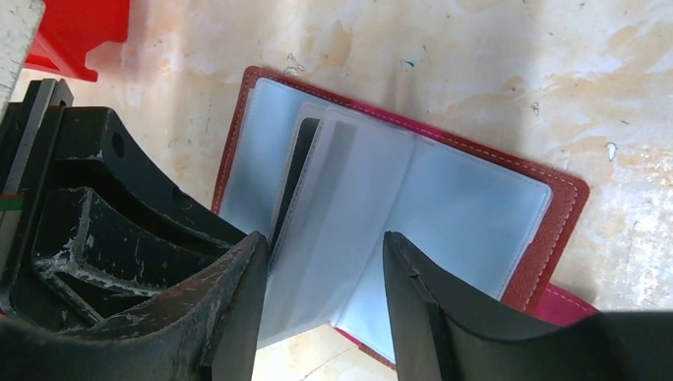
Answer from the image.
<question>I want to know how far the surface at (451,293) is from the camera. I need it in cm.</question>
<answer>8.9</answer>
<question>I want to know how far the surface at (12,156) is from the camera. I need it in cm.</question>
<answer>11.5</answer>
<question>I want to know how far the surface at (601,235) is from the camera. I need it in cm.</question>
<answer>15.6</answer>
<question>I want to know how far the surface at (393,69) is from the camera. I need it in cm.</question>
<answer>18.3</answer>
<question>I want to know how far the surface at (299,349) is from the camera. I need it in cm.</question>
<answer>21.9</answer>
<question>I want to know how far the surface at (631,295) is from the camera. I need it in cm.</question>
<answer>15.3</answer>
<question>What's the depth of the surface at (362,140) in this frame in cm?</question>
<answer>15.4</answer>
